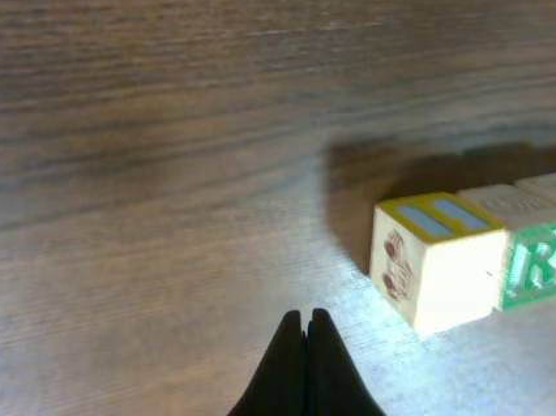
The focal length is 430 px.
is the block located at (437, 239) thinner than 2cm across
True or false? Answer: false
